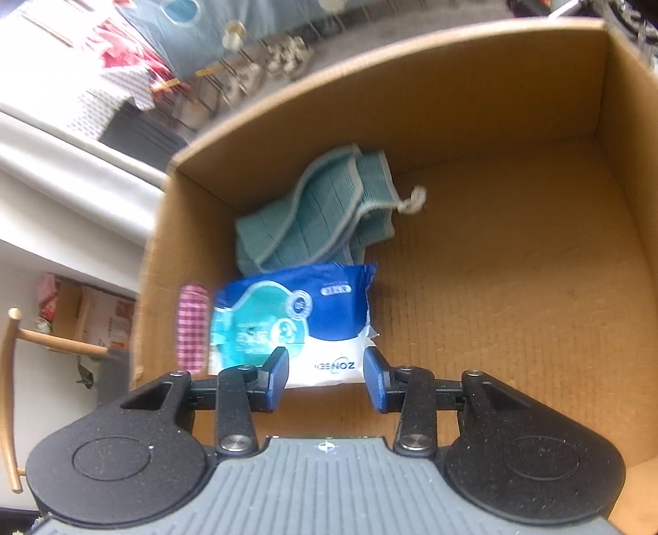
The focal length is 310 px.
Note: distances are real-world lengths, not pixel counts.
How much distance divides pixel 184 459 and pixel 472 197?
231 millimetres

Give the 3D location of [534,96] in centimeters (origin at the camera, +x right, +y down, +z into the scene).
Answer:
(14.0, -12.4, 14.4)

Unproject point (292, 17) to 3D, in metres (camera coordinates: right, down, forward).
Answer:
(-0.163, -1.229, 1.038)

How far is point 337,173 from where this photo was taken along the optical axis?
0.705ft

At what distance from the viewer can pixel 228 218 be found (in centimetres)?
28.7

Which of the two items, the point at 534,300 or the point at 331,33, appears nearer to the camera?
the point at 534,300

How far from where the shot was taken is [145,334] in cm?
19.6

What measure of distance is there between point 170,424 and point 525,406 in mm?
94

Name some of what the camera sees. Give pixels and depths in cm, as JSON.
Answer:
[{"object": "folded teal cloth", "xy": [313, 217], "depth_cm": 23.0}, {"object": "open cardboard box", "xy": [493, 103], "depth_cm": 15.9}, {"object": "blue-and-white wipes pack", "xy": [295, 320], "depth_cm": 21.0}]

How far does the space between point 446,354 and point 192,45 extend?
1.792 m

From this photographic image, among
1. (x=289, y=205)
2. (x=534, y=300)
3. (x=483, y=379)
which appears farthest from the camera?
(x=289, y=205)

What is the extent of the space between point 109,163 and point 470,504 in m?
1.152

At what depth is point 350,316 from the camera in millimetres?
195

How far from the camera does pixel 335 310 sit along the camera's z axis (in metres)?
0.198

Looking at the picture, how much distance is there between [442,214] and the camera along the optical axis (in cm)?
21.7

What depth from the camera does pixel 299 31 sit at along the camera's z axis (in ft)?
3.698

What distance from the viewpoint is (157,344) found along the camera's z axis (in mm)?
203

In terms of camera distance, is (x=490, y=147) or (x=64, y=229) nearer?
(x=490, y=147)
